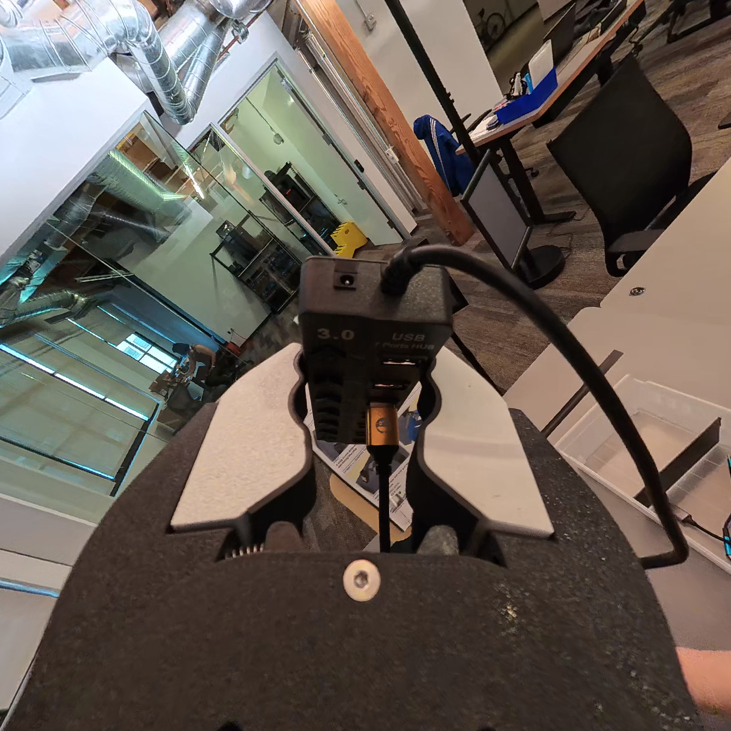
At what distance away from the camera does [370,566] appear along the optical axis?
51 millimetres

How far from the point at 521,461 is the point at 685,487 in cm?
73.5

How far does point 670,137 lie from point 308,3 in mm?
2451

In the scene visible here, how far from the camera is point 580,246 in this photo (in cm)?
206.1

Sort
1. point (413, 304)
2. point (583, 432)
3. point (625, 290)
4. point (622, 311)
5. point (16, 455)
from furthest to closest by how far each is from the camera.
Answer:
point (16, 455) > point (625, 290) > point (622, 311) > point (583, 432) > point (413, 304)

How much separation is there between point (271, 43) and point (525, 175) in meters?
2.936

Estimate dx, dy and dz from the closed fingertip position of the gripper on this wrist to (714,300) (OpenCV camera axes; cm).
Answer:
(82.1, -14.5, 57.7)

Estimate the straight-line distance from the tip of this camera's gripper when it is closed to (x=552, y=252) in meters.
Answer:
2.451

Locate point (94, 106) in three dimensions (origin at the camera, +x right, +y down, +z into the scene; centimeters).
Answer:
(-165.6, -158.8, 187.7)

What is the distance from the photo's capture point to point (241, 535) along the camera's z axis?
62mm

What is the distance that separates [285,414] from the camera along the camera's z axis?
0.088m

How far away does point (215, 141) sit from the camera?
3407 mm

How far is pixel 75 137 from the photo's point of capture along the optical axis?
1.890 m

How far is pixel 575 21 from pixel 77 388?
6605mm

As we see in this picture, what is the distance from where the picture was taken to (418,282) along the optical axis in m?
0.089

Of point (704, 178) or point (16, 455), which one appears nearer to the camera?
point (704, 178)

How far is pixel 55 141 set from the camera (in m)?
1.863

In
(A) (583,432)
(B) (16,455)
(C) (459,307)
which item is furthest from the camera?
(B) (16,455)

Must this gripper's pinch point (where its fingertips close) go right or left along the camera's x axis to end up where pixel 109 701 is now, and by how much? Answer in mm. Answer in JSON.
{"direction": "left", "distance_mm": 31}

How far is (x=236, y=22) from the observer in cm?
284.4

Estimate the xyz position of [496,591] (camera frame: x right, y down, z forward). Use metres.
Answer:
(0.021, 0.036, 0.048)

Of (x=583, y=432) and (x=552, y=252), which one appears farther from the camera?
(x=552, y=252)

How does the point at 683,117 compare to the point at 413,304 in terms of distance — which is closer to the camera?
the point at 413,304

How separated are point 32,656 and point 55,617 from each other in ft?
11.621

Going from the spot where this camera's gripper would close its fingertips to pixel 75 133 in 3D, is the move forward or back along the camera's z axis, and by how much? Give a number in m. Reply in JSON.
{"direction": "forward", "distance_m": 1.739}

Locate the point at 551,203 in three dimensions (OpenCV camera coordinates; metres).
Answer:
(1.565, -1.367, 2.581)

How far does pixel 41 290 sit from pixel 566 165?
592.8cm
